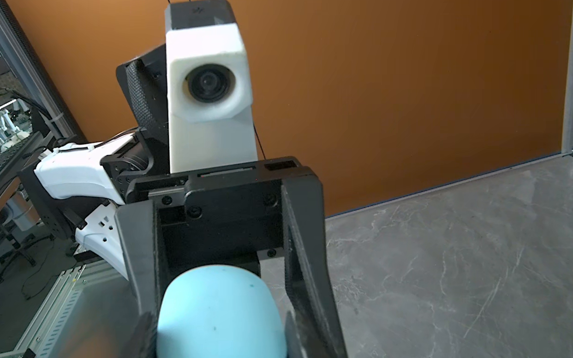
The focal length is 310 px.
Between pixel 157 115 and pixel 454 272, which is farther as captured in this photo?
pixel 454 272

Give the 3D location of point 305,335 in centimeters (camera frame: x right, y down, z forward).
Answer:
(0.4, 3.7, 8.6)

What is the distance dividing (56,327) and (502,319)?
859 millimetres

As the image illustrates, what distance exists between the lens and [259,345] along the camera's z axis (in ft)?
0.285

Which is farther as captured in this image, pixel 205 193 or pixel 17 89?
pixel 17 89

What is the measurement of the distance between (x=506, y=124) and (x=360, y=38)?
363 mm

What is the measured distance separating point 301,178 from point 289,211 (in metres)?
0.019

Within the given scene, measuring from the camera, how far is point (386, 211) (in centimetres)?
72.4

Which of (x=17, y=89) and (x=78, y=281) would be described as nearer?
(x=17, y=89)

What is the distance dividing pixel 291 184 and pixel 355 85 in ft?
1.801

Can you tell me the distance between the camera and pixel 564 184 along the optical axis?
2.209ft

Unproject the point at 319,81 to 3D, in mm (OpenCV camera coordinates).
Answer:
(60, -185, 638)

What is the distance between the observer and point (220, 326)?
0.285 ft

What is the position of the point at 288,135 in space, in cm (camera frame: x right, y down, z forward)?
(-0.2, -9.1, 68.9)

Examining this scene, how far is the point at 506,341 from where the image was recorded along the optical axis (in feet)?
1.613

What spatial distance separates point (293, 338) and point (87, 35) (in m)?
0.658

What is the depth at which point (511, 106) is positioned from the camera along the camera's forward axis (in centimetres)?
72.0

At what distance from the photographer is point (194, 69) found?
11.7cm

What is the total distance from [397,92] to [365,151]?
5.18 inches

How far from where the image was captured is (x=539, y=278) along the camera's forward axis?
1.803 feet

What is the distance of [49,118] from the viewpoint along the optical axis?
0.565 m

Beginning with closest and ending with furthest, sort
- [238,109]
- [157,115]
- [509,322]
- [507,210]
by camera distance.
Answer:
[238,109] → [157,115] → [509,322] → [507,210]

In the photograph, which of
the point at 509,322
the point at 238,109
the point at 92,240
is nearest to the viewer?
the point at 238,109
